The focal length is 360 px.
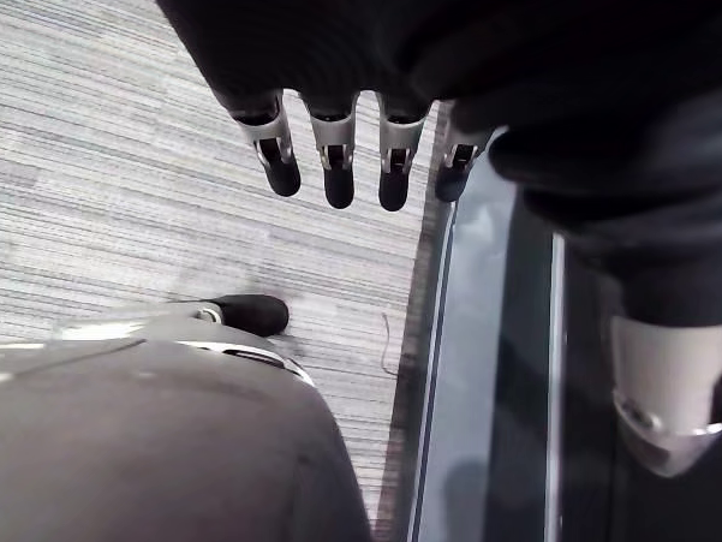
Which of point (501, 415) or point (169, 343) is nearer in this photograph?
point (169, 343)

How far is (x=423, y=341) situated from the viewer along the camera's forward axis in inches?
20.27

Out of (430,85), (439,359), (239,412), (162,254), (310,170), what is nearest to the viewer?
(430,85)

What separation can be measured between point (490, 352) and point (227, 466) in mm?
458

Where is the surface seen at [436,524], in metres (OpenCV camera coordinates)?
(0.095, 0.318, 0.441)

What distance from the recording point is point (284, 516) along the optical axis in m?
0.10

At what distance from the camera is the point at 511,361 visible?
0.50 meters

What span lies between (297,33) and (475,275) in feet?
1.57

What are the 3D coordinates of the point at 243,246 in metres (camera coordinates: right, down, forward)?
(-0.179, -0.036, 0.573)

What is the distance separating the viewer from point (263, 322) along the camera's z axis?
53.0 cm

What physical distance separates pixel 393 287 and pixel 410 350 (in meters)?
0.11

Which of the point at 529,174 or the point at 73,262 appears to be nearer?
the point at 529,174

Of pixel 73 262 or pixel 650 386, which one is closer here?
pixel 650 386

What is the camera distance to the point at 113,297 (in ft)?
1.71

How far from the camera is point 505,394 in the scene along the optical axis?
49.3cm

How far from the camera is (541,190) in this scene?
7.1 centimetres

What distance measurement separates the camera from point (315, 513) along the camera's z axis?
10.6 cm

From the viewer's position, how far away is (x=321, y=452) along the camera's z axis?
0.13m

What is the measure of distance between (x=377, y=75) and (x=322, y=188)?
549 millimetres

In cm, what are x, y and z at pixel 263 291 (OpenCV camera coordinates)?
(-14.8, 3.2, 57.1)

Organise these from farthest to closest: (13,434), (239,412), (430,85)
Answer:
(239,412)
(13,434)
(430,85)

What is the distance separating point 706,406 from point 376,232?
0.56m
